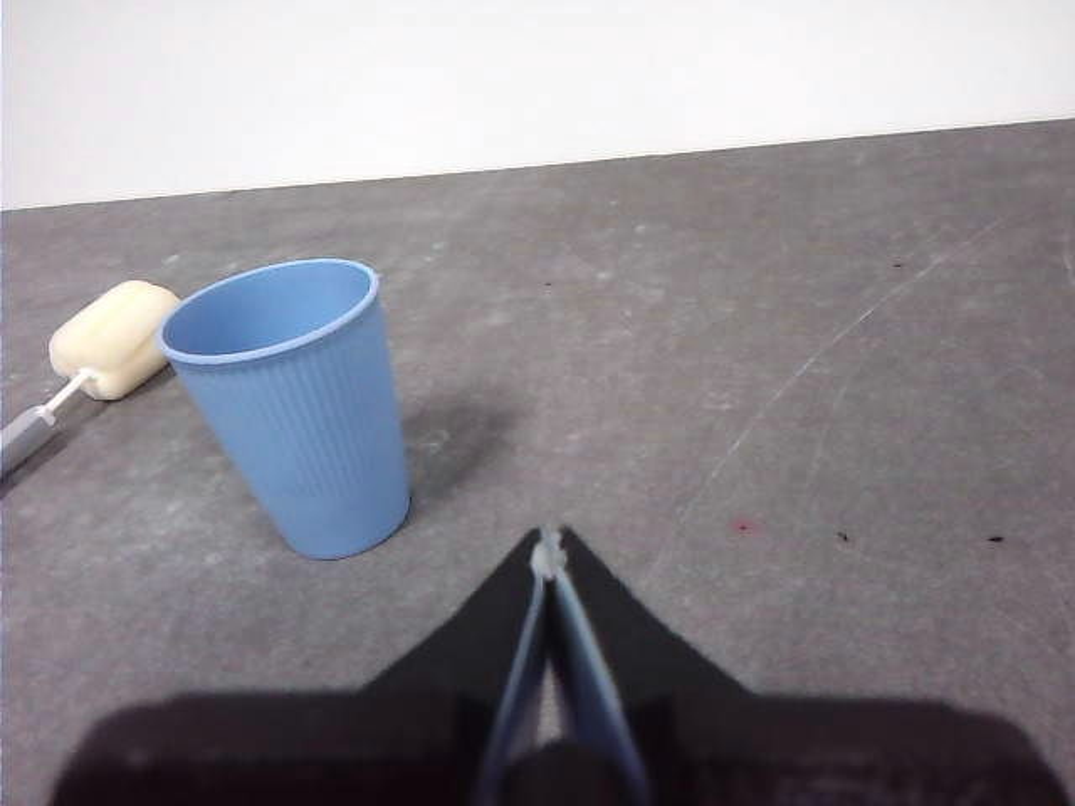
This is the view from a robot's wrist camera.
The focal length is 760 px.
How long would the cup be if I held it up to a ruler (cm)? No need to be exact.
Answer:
12 cm
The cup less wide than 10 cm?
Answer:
yes
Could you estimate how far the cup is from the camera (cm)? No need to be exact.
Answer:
25 cm
